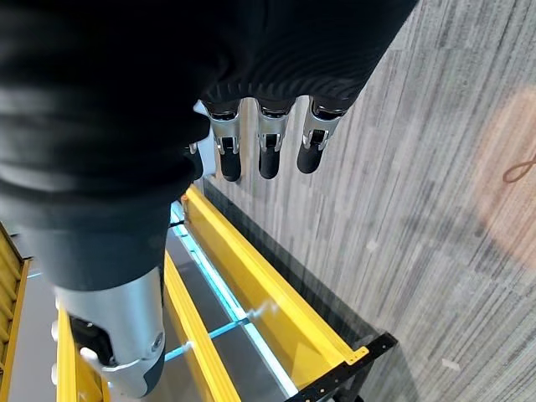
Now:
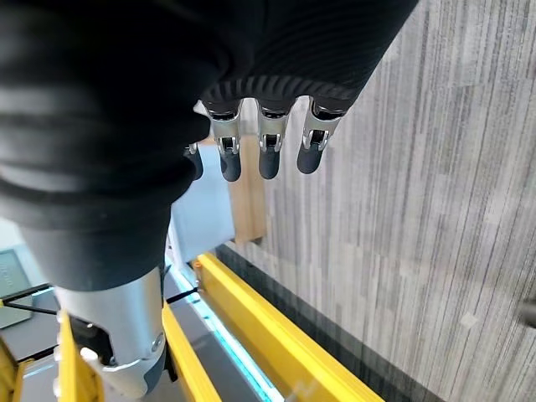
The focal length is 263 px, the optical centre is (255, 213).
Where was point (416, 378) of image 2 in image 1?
[335, 292]
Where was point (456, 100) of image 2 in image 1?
[386, 63]
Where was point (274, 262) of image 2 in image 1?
[249, 200]
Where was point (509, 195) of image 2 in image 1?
[409, 147]
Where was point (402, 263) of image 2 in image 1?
[337, 201]
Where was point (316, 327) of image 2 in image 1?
[275, 255]
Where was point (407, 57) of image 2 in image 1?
hidden
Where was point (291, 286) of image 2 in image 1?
[260, 221]
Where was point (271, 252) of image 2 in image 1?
[248, 191]
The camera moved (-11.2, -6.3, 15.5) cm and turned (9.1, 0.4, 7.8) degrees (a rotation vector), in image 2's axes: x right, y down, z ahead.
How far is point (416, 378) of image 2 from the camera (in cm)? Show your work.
Match in image 1: (335, 292)
Lens distortion: small
Corrected for the turn = (335, 292) rotated by (-9.1, -0.4, -7.8) degrees = (351, 327)
Shift in x = 351 - 416 = -65 px
Pixels from centre = 351 - 255 = 96 px
Depth = (focal length × move right - pixels from centre × move ahead) / shift = (263 × (-11.2) - 96 × 15.5) / (-65) = (-2945.6 - 1488) / (-65) = -4433.6 / (-65) = 68.2 cm
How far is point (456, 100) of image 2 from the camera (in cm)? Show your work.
Match in image 1: (386, 63)
Lens distortion: small
Corrected for the turn = (386, 63) rotated by (-9.1, -0.4, -7.8) degrees = (357, 100)
Shift in x = 357 - 456 = -99 px
Pixels from centre = 357 - 255 = 102 px
Depth = (focal length × move right - pixels from centre × move ahead) / shift = (263 × (-11.2) - 102 × 15.5) / (-99) = (-2945.6 - 1581) / (-99) = -4526.6 / (-99) = 45.7 cm
